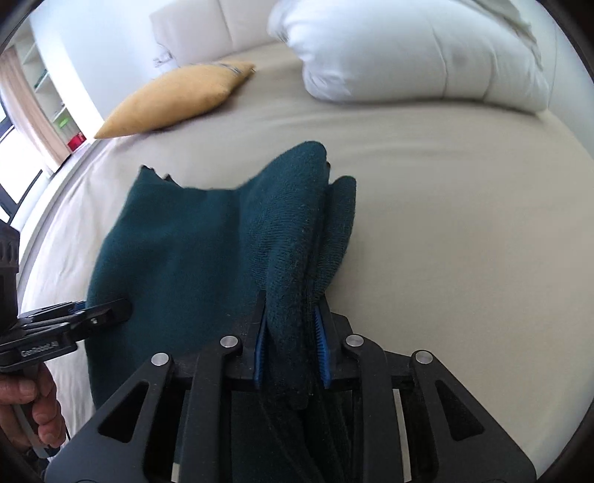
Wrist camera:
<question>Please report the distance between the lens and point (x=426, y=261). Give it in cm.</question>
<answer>16.2 centimetres</answer>
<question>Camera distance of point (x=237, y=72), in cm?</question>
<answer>50.6 centimetres</answer>
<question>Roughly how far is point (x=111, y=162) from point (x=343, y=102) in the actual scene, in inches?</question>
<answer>23.4 inches</answer>
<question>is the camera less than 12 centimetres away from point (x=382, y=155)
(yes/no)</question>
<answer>No</answer>
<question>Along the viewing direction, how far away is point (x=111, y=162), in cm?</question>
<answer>45.6 centimetres</answer>
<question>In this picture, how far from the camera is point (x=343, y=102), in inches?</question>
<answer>12.1 inches</answer>
